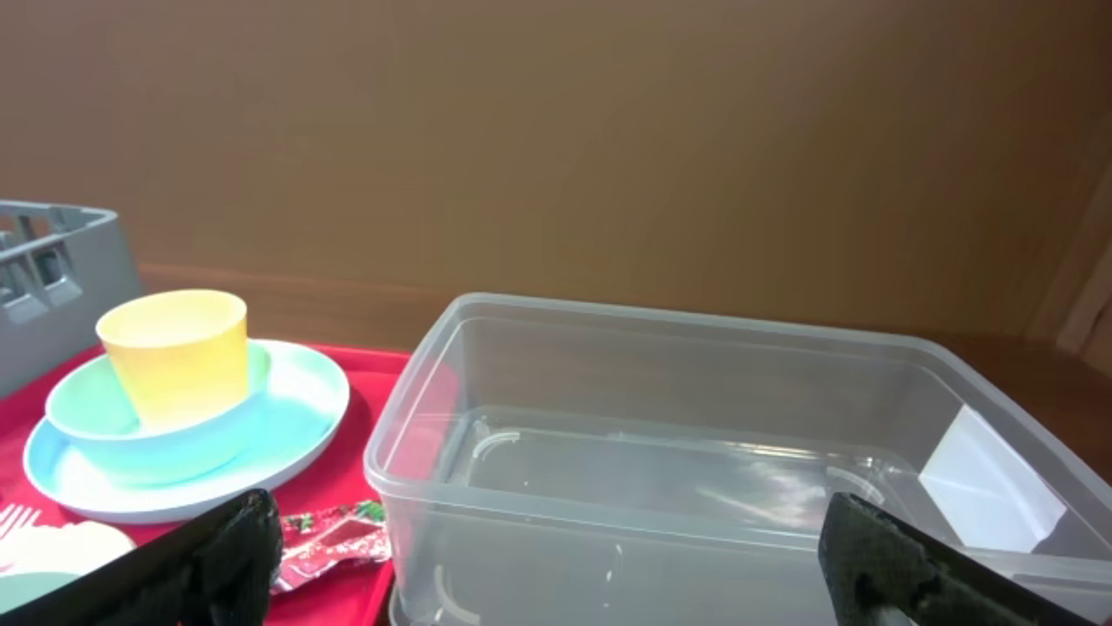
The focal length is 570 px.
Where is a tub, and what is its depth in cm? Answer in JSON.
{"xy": [695, 339], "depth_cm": 35.8}
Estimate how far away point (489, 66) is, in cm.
53.2
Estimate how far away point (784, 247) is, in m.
0.591
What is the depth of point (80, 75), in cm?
56.0
